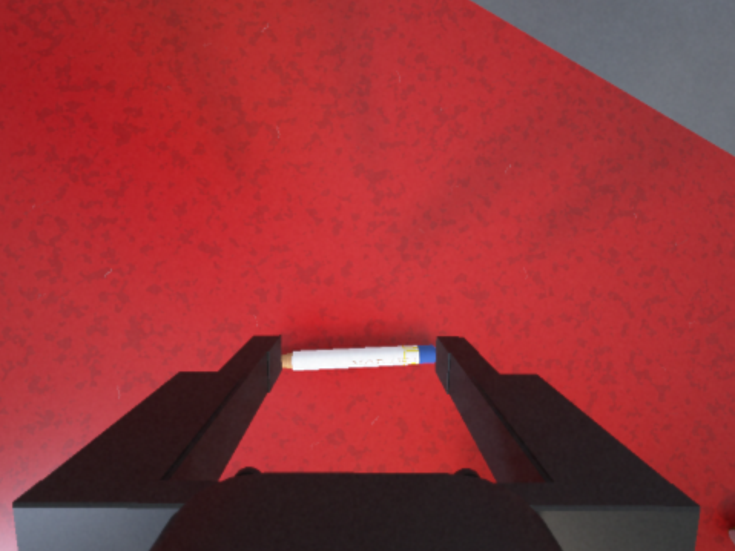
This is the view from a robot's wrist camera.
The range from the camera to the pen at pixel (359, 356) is 20.6cm.
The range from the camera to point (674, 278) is 23.9cm.
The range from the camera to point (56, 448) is 19.6cm.
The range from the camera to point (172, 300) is 20.8cm.
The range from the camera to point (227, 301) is 21.1cm.
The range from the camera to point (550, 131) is 23.9cm.
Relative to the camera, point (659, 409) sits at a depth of 23.2cm.
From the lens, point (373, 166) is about 22.5cm away.
